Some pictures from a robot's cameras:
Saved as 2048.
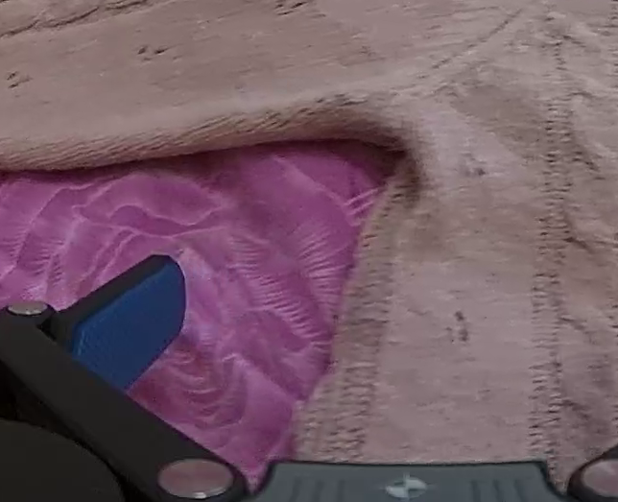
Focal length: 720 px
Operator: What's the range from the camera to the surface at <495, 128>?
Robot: roughly 7.7in
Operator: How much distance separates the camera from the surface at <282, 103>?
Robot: roughly 7.8in
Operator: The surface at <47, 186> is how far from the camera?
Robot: roughly 8.2in
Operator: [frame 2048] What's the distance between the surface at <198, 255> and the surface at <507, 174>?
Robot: roughly 3.4in
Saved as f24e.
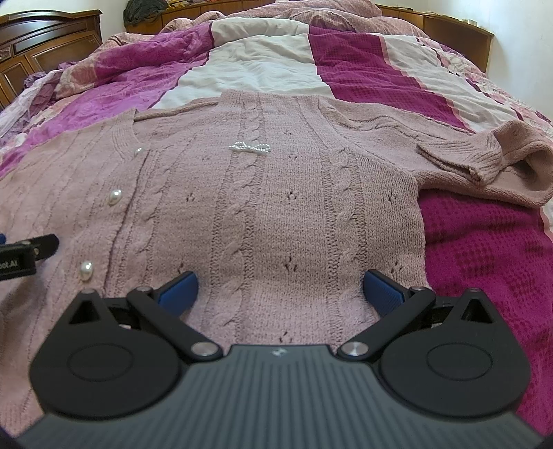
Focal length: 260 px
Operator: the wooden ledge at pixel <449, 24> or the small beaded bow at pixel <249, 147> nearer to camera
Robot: the small beaded bow
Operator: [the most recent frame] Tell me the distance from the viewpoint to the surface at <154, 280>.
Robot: roughly 5.2in
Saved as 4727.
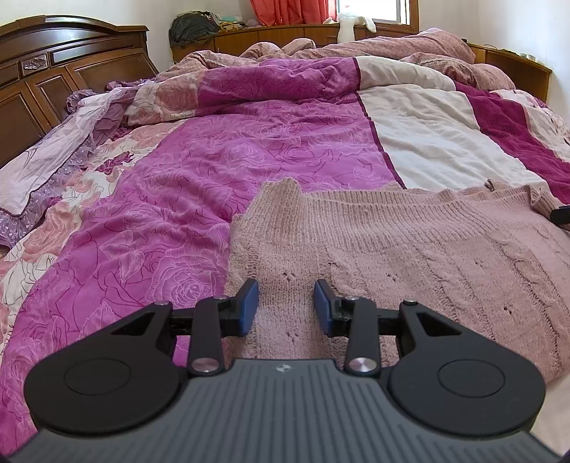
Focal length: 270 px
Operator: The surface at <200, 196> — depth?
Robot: roughly 11.4in
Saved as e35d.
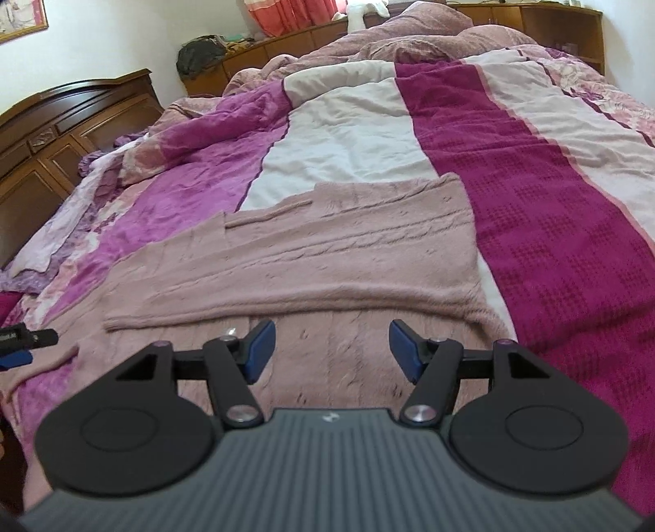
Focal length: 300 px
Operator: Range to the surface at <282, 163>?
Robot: roughly 19.5in
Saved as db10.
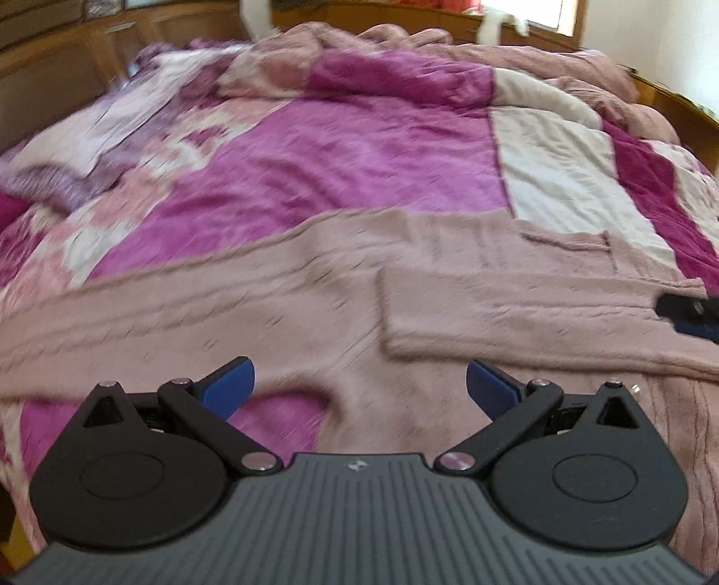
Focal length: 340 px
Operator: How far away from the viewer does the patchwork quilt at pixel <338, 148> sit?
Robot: roughly 17.0in
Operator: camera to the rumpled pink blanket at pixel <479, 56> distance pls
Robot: roughly 32.5in
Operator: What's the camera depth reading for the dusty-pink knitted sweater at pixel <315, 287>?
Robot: roughly 9.7in
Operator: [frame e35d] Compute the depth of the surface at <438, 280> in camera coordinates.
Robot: roughly 8.5in
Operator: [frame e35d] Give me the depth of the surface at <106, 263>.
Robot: roughly 17.2in
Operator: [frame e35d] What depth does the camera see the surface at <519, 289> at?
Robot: roughly 7.7in
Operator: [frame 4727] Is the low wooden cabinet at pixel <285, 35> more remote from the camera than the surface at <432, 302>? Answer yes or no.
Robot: yes
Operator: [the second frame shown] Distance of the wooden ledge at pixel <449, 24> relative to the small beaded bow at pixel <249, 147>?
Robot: roughly 90.1in
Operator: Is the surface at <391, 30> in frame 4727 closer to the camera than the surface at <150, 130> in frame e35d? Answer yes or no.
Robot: no
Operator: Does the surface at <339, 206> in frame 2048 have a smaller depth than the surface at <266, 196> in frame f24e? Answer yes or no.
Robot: no
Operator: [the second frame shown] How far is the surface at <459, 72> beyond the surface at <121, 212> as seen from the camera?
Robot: roughly 14.6in
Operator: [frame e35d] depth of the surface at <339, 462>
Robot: roughly 1.7in
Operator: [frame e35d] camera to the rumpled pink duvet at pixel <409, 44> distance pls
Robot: roughly 25.5in
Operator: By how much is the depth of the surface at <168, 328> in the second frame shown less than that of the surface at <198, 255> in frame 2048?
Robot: 5.3in
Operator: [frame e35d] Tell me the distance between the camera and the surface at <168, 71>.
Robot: roughly 74.9in
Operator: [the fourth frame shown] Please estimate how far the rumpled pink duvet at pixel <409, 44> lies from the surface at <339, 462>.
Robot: roughly 34.0in
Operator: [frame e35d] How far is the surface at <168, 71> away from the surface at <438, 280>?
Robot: roughly 105.3in
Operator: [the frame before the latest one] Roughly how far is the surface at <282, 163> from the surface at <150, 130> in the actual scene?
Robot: roughly 34.6in
